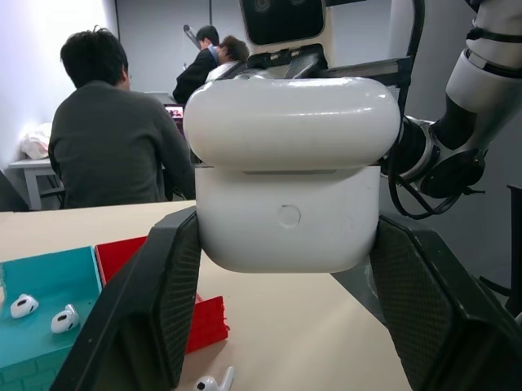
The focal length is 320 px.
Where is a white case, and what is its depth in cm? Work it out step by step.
Location: (287, 213)
Edge pixels: (291, 80), (291, 272)
Apparent span = 272 − 80 = 192 px
Physical span ≈ 5.0 cm
Depth = focal length × physical span ÷ apparent span = 320 × 5.0 ÷ 192 = 8.3 cm
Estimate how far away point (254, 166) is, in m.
0.076
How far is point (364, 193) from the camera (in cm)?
8.3
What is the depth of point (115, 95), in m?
0.985
